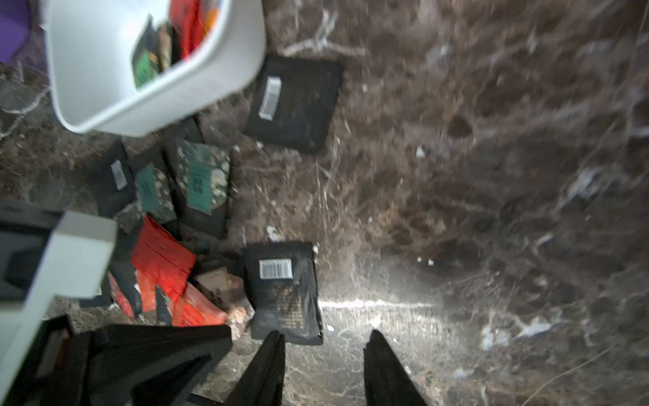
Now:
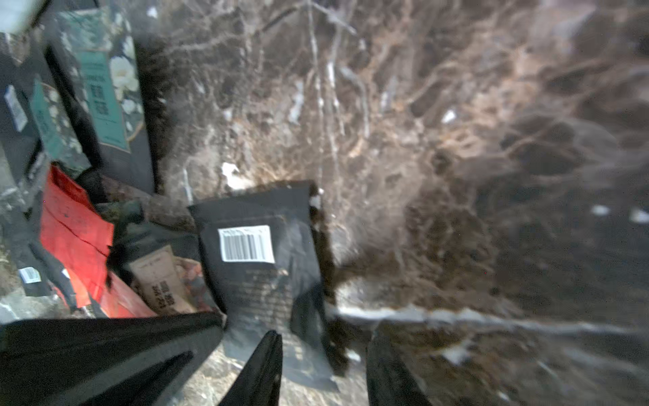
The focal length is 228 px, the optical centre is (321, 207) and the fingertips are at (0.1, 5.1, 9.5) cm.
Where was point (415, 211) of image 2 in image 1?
[358, 256]
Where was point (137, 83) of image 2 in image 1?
[226, 183]
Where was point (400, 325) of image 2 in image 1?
[353, 309]
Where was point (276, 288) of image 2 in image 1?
[292, 291]
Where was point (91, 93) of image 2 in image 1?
[192, 181]
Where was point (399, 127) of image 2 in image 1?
[352, 221]
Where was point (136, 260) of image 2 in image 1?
[201, 274]
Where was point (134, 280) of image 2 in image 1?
[198, 286]
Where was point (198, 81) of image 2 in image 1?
[258, 184]
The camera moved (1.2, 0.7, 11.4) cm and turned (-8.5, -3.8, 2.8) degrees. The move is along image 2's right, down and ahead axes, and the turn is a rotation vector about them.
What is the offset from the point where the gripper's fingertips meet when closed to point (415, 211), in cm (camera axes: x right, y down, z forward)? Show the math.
Match in image 1: (358, 256)
Lens distortion: small
Corrected for the turn = (358, 256) rotated by (8.5, 3.8, -2.8) degrees = (374, 220)
Parallax in x = 374 - 415 = -41 px
Pixels from centre = 374 - 321 = 53 px
Depth = (focal length * move right - pixels from centre * move ahead) / parallax = (228 * 1.2 - 53 * 11.4) / (-41) = (273.6 - 604.2) / (-41) = -330.6 / (-41) = 8.1 cm
Right of the camera = (x - centre x) * depth / focal length = (415 - 321) * 8.1 / 228 = 3.3 cm
Down from the camera = (y - centre y) * depth / focal length = (211 - 207) * 8.1 / 228 = 0.1 cm
From the fingertips = (right, down, depth) - fingertips = (3.3, 0.1, 8.1) - (0.1, 5.1, 9.5) = (3.2, -5.0, -1.4) cm
Between the fingers? no
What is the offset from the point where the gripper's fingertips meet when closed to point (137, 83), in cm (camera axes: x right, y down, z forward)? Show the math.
Match in image 1: (226, 183)
Lens distortion: small
Corrected for the turn = (226, 183) rotated by (8.5, 3.8, -2.8) degrees = (239, 153)
Parallax in x = 239 - 137 = 102 px
Pixels from centre = 239 - 321 = -82 px
Depth = (focal length * move right - pixels from centre * move ahead) / parallax = (228 * 1.2 - (-82) * 11.4) / 102 = (273.6 - (-934.8)) / 102 = 1208.4 / 102 = 11.8 cm
Right of the camera ~ -9.5 cm
Down from the camera ~ -6.0 cm
From the fingertips = (right, down, depth) - fingertips = (-9.5, -6.0, 11.8) - (0.1, 5.1, 9.5) = (-9.6, -11.1, 2.3) cm
Between the fingers? no
